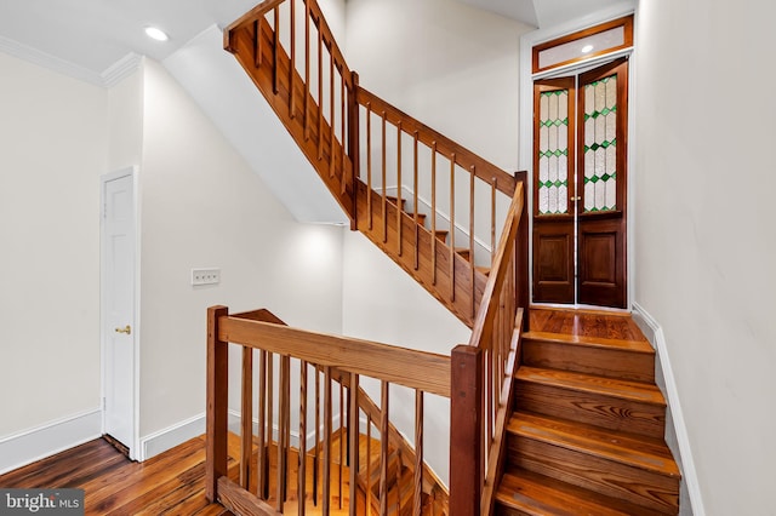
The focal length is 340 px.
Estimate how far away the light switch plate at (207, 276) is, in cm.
260.6
